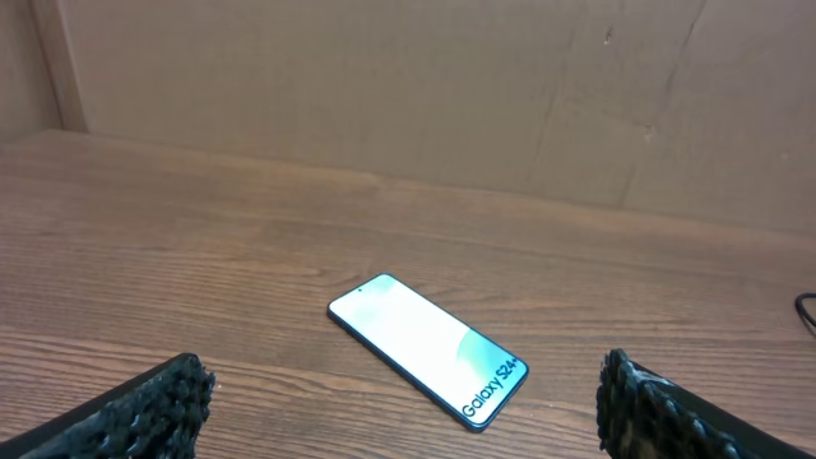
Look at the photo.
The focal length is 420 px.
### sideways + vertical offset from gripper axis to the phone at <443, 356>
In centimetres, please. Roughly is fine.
It's 3 cm right and 15 cm down in the gripper's frame.

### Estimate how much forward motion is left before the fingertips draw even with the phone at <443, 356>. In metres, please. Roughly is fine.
Estimated 0.17 m.

